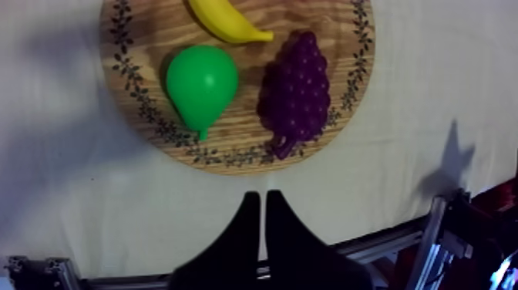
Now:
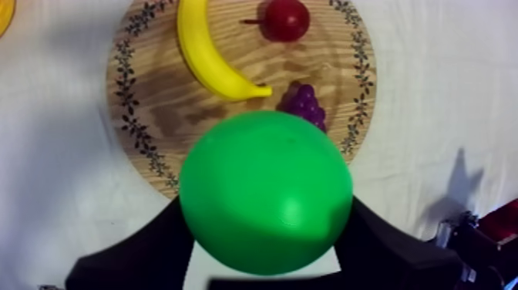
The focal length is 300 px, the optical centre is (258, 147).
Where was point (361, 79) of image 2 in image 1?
[361, 34]
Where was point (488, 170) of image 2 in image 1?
[479, 147]
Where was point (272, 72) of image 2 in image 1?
[273, 20]
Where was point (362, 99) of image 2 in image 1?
[361, 55]
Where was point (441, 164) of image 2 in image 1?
[435, 134]
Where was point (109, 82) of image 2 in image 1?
[103, 18]
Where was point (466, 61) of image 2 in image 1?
[458, 36]
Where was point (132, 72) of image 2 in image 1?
[128, 9]
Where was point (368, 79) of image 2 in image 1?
[367, 36]
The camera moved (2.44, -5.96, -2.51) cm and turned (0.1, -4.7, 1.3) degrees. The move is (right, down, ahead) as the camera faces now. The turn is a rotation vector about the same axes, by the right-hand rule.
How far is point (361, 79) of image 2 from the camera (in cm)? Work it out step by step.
In image 1: (361, 34)
Lens distortion: too large to triangulate
Depth by eye: about 37.2 cm
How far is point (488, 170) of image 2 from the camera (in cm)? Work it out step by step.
In image 1: (479, 147)
Lens distortion: too large to triangulate
Depth by eye: about 49.9 cm
